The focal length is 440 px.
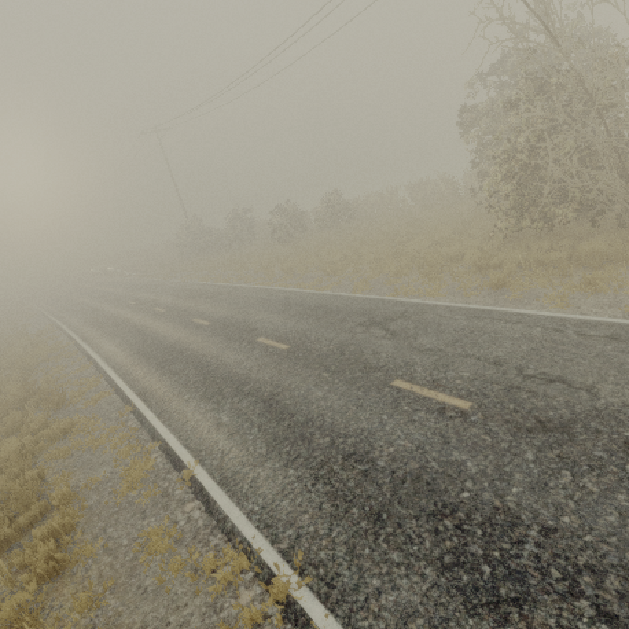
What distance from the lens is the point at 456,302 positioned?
1176 centimetres

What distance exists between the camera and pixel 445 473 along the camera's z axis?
605cm

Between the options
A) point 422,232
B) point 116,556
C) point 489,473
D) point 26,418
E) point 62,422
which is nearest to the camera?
point 489,473

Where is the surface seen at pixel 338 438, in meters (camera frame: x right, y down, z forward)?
(0.42, 2.06, 7.57)

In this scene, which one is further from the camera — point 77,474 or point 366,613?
point 77,474

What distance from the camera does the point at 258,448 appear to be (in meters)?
8.18

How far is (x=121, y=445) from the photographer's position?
413 inches

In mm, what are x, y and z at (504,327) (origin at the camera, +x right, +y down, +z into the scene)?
(4062, 250, 9298)

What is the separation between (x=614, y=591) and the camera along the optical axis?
411 centimetres

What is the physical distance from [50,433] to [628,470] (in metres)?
12.8

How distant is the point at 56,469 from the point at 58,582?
405 cm

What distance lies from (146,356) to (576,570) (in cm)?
1416

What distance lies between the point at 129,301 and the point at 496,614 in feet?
88.6

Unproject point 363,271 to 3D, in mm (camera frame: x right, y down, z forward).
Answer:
(2035, -1839, 17998)

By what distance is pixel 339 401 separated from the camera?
861 cm

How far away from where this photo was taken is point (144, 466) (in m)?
9.14

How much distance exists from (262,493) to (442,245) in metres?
13.2

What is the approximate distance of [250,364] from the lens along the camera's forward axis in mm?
11798

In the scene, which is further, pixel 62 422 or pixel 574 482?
pixel 62 422

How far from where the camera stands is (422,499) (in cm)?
581

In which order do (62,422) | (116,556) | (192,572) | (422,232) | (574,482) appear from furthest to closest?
(422,232) > (62,422) > (116,556) > (192,572) > (574,482)

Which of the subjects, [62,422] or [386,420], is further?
[62,422]
